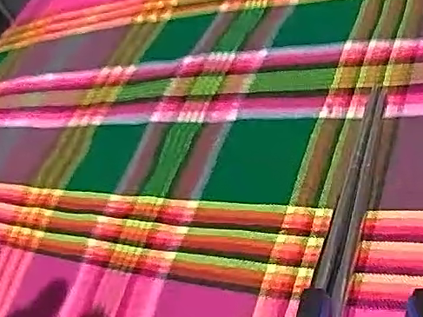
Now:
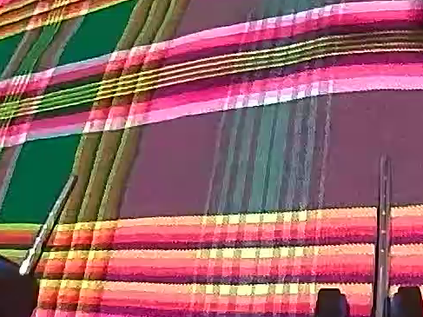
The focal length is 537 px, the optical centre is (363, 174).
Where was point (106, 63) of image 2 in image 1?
[340, 52]
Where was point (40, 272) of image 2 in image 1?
[265, 256]
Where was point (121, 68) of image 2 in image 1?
[361, 58]
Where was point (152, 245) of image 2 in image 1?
out of view
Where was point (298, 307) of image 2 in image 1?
out of view
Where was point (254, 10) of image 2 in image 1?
out of view
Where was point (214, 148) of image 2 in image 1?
out of view
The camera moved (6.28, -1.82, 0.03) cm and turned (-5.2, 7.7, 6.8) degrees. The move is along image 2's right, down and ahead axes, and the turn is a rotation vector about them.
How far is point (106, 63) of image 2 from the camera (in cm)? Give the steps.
Same point in image 1: (340, 52)
Lens distortion: too large to triangulate
Estimated depth ≈ 20.2 cm
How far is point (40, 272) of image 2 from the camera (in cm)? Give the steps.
Same point in image 1: (265, 256)
Lens distortion: too large to triangulate
Estimated depth ≈ 15.9 cm
